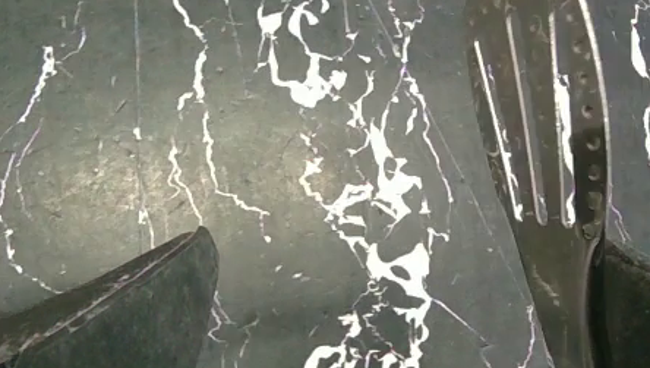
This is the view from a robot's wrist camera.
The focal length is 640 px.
1. camera distance: the spot at pixel (316, 103) less than the spot at pixel (646, 134)? Reply YES or NO.
YES
2. Compute the depth of the spot at pixel (419, 185) in camera coordinates. Answer in a sentence.
The image puts the spot at pixel (419, 185) at a depth of 26.3 centimetres.
3. Does the gap between the lens and the spot at pixel (406, 207) exceed 40 centimetres? Reply YES or NO.
NO
4. Looking at this photo, what's the depth of the spot at pixel (131, 182)? Tell me briefly.
The spot at pixel (131, 182) sits 22.8 centimetres from the camera.
5. The spot at pixel (419, 185) from the spot at pixel (406, 207), distance? Answer in a sentence.
Between the spot at pixel (419, 185) and the spot at pixel (406, 207), the distance is 1.1 centimetres.
6. Does the spot at pixel (318, 288) lie farther from the camera than the spot at pixel (595, 283)? Reply YES or NO.
YES
7. Between the spot at pixel (316, 103) and the spot at pixel (318, 288), how far is it? Answer in a sentence.
The Euclidean distance from the spot at pixel (318, 288) to the spot at pixel (316, 103) measures 7.2 centimetres.
